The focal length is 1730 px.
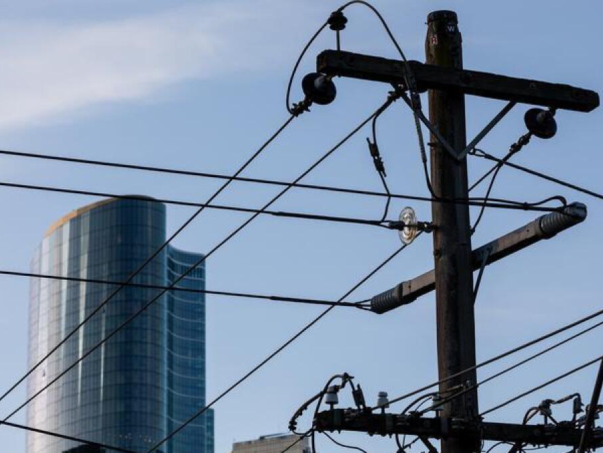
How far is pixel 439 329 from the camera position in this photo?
60.6 ft

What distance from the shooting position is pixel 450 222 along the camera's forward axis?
18.8 m

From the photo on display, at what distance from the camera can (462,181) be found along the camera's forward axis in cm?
1901

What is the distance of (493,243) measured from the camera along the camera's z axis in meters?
18.9

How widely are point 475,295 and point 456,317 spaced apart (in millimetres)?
450

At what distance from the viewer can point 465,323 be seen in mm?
18399

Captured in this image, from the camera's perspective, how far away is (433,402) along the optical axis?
18.2 meters

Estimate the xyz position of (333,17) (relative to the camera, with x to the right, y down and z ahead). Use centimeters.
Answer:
(36, -234, 1942)

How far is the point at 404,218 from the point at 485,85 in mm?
1703

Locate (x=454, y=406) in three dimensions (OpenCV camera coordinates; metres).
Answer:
(1.59, 1.87, 18.10)

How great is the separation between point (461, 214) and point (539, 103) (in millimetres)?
1594

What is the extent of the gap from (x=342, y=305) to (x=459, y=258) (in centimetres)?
204

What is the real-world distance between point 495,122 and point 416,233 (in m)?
1.48

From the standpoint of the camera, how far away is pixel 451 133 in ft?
62.5

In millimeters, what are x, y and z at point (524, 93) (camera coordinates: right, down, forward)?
(2445, -1456, 19101)

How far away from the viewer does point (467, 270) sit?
735 inches

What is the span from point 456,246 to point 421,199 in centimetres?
72

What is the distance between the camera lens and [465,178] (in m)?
19.1
